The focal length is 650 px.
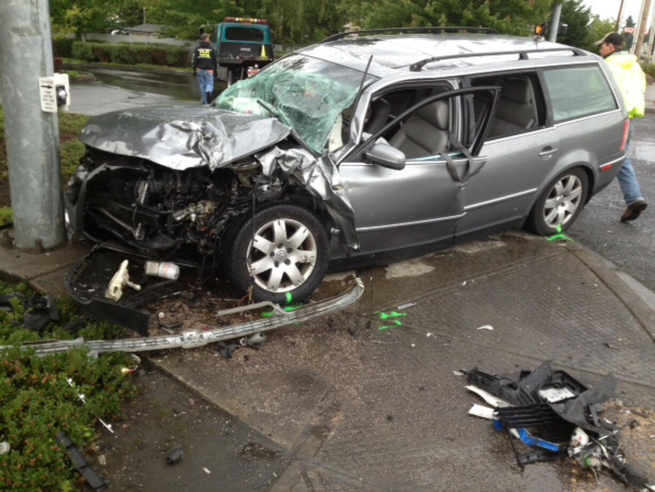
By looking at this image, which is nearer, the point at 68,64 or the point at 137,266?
the point at 137,266

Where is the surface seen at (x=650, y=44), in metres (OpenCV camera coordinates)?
(26.83, -16.71, 54.09)

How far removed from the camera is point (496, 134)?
591cm

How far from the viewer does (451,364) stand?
413cm

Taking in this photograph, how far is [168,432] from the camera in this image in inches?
132

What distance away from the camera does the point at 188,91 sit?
20688 millimetres

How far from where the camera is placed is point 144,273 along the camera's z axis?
453 centimetres

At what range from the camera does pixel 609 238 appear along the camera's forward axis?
6801mm

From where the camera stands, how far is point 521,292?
5.23 meters

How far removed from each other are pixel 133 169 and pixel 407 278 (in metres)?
2.33

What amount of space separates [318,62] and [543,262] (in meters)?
2.64

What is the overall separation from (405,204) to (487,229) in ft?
3.74

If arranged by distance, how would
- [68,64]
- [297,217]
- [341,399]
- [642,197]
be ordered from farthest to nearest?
[68,64], [642,197], [297,217], [341,399]

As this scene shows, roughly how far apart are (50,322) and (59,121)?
7319mm

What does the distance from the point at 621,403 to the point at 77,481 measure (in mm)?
2986

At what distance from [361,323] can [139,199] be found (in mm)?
1724

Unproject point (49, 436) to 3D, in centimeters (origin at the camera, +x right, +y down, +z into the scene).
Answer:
(-133, 91, 312)

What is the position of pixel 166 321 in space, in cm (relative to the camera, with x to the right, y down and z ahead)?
(-106, 50, 430)

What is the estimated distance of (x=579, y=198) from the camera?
250 inches

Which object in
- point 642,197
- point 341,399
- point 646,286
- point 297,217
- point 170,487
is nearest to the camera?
point 170,487

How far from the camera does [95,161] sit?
184 inches

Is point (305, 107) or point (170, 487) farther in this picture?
point (305, 107)
